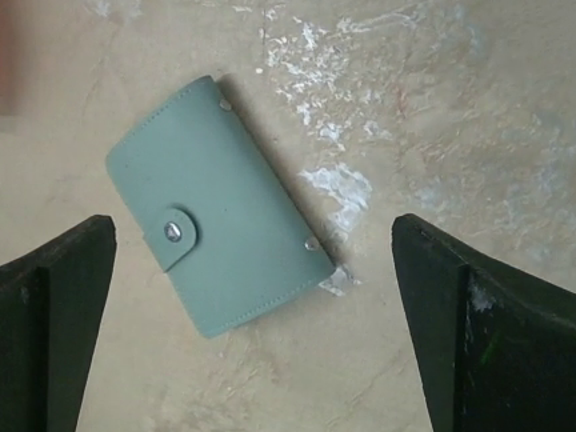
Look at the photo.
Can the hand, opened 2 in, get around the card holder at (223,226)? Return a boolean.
False
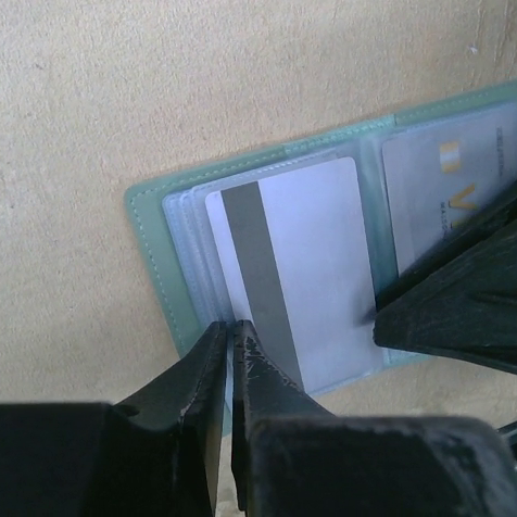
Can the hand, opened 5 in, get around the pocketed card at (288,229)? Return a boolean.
True
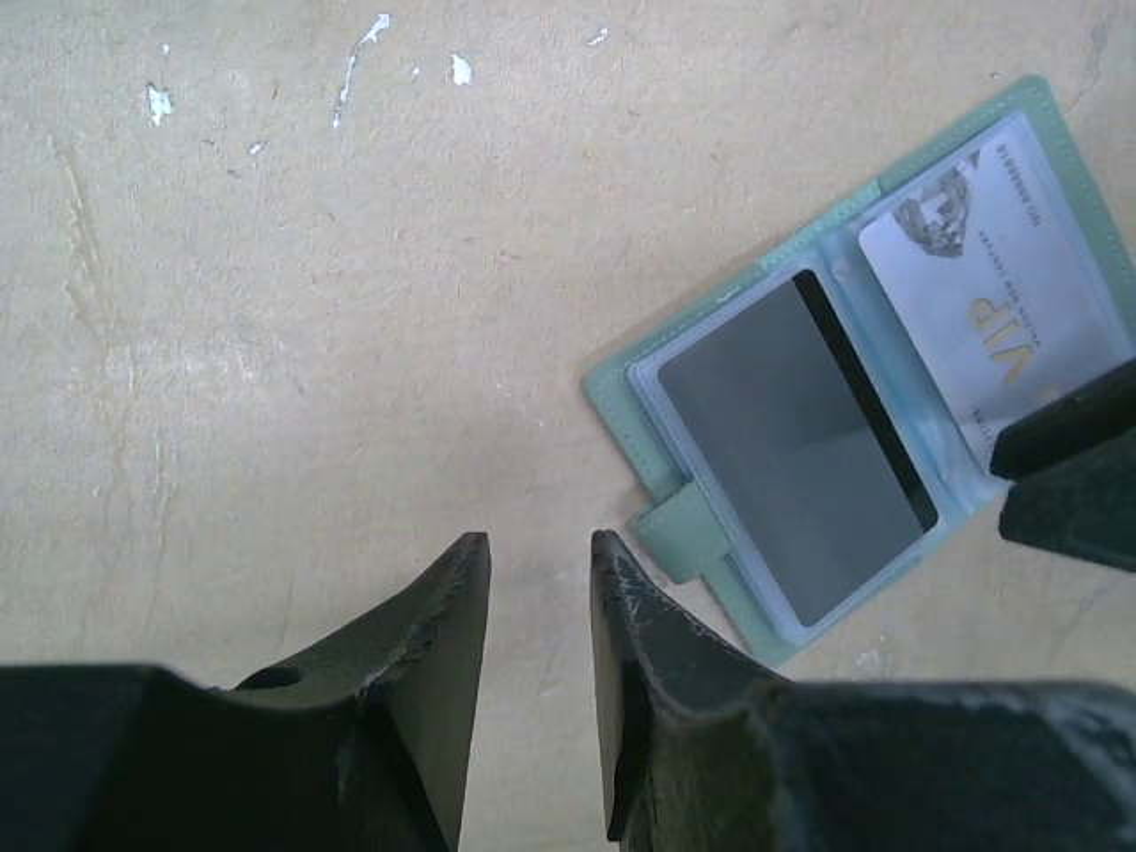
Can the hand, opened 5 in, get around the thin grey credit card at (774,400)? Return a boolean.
True
